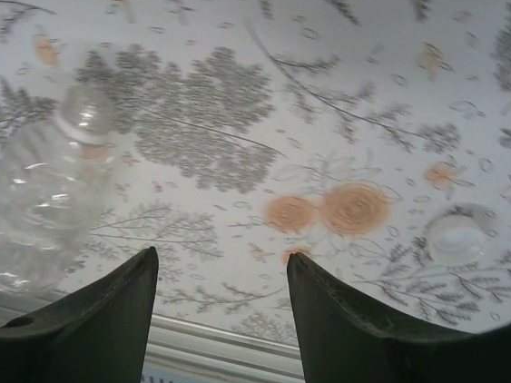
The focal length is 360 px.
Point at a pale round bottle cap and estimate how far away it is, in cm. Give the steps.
Pixel: (456, 240)
Endpoints: (456, 215), (456, 265)
Apparent span = 265 - 215 = 50 px
True span ≈ 3.2 cm
Distance = focal length × true span / apparent span = 360 × 3.2 / 50 = 23.0 cm
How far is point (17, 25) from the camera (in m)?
0.21
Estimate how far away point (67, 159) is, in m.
0.25
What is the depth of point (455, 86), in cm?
17.9
